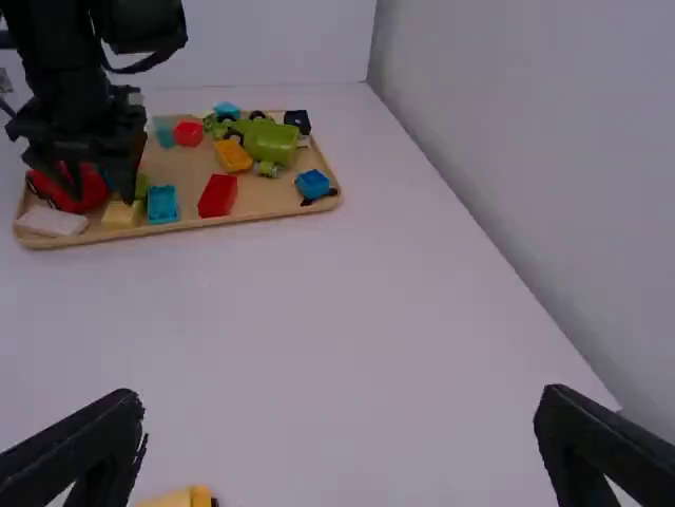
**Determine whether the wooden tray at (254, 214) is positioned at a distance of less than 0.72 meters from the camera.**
Yep

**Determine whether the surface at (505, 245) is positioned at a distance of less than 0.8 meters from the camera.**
Yep

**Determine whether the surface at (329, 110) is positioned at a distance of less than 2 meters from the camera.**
Yep

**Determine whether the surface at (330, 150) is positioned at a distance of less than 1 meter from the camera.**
Yep

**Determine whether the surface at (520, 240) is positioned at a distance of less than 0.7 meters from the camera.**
Yep

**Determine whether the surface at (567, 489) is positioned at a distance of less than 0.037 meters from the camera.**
Nope

